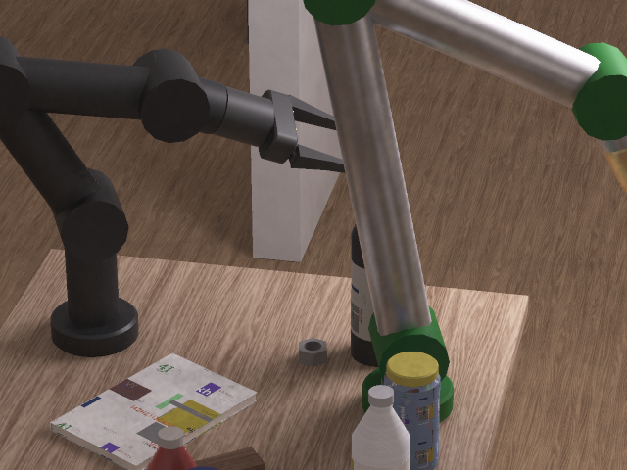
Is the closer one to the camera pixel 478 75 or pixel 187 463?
pixel 187 463

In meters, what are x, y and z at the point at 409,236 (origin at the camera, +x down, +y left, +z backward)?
(0.002, -0.122, -3.104)

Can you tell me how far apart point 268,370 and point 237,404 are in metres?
0.114

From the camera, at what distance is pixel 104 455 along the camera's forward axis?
3.148 metres

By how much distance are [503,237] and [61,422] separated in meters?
2.095

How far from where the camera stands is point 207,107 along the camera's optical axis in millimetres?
3217

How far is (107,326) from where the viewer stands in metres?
3.370

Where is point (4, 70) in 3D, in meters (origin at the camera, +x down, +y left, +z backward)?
(-0.212, 0.396, -3.141)

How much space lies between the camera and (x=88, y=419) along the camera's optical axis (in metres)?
3.203

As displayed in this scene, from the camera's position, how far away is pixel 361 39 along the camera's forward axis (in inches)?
116.36

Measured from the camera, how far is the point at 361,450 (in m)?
2.898

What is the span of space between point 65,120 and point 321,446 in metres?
2.607

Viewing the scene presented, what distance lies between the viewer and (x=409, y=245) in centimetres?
310.6

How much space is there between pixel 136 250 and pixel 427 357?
210.1cm

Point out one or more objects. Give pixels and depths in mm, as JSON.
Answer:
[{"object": "bottle", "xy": [380, 435], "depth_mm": 2888}, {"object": "jar", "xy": [417, 404], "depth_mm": 3047}]

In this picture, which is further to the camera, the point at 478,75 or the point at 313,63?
the point at 478,75

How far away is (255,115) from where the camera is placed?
3.273 metres
